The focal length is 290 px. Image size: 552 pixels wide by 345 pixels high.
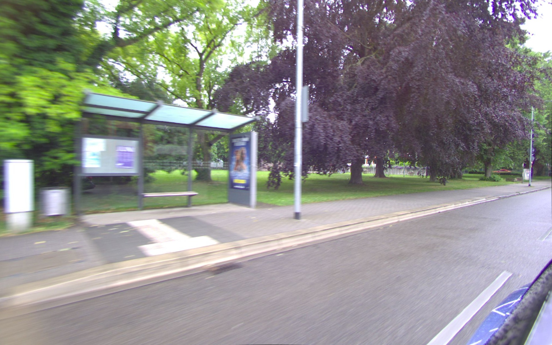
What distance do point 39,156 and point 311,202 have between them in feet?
27.6

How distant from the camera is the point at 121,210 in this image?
785 centimetres

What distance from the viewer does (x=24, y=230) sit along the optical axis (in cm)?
551

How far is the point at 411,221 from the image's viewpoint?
27.8 ft

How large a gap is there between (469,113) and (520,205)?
4.49m

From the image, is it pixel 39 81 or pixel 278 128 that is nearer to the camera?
pixel 39 81

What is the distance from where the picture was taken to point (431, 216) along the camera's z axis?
9.67 meters

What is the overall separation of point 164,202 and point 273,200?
149 inches

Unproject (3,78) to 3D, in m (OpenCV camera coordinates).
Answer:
(-5.96, -1.95, 6.33)

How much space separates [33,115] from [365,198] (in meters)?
11.7

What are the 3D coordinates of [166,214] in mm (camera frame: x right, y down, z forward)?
(-2803, 1148, 7588)

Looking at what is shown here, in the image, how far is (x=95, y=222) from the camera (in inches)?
248

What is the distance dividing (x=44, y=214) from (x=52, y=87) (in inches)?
116

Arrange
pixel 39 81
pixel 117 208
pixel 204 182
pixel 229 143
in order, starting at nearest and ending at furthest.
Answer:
1. pixel 39 81
2. pixel 117 208
3. pixel 229 143
4. pixel 204 182

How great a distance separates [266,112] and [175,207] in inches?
296

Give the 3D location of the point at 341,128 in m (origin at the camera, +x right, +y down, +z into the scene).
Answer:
(2.98, -1.66, 12.20)

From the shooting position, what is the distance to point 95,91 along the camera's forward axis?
7.38m

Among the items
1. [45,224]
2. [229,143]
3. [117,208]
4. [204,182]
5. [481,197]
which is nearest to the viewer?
[45,224]

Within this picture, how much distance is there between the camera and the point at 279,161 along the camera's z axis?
1550 centimetres

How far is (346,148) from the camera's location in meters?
12.5

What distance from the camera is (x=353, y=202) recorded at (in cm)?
1098

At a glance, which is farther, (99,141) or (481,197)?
(481,197)

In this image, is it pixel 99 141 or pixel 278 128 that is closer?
pixel 99 141
